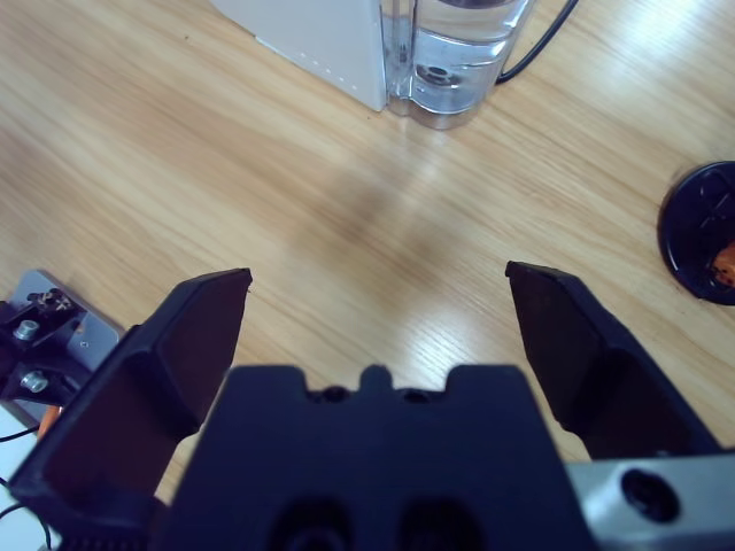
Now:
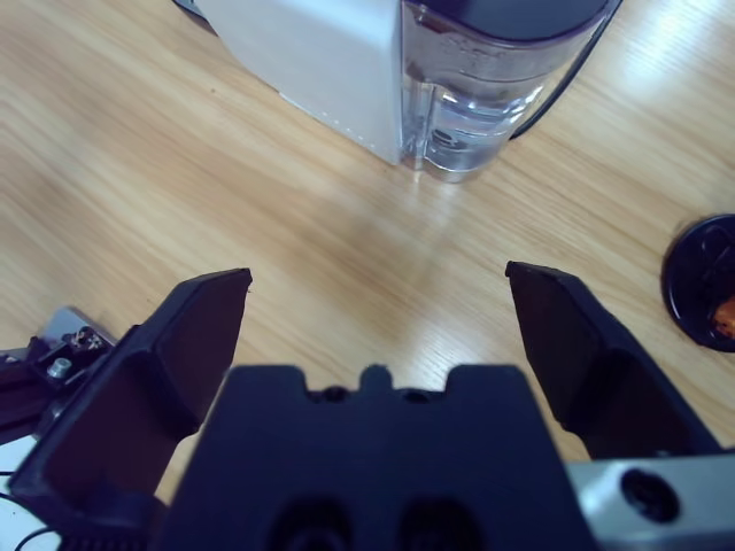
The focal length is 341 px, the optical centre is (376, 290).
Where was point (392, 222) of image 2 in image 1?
[377, 173]
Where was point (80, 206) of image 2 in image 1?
[49, 163]
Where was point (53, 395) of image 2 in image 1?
[19, 357]
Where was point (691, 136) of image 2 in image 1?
[688, 81]
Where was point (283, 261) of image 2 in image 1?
[262, 216]
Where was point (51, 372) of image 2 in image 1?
[17, 334]
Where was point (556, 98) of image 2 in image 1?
[548, 40]
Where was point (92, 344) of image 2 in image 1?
[60, 306]
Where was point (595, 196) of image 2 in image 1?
[590, 143]
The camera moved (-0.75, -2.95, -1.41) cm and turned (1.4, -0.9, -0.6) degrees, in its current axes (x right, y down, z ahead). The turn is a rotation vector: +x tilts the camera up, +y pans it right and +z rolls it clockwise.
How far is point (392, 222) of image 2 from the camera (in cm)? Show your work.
Same point in image 1: (377, 173)
Lens distortion: small
With the camera's turn undone = (377, 173) rotated by (-1.4, 0.9, 0.6) degrees = (384, 182)
Shift in y = 182 − 222 = -40 px
Pixels from centre = 182 − 290 = -108 px
Depth = (focal length × move down − pixels from centre × move ahead) / shift = (341 × (-2.95) − (-108) × (-1.41)) / (-40) = (-1005.95 − 152.28) / (-40) = -1158.23 / (-40) = 29.0 cm
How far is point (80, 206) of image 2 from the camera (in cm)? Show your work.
Same point in image 1: (49, 163)
Lens distortion: too large to triangulate
Estimated depth ≈ 31.9 cm
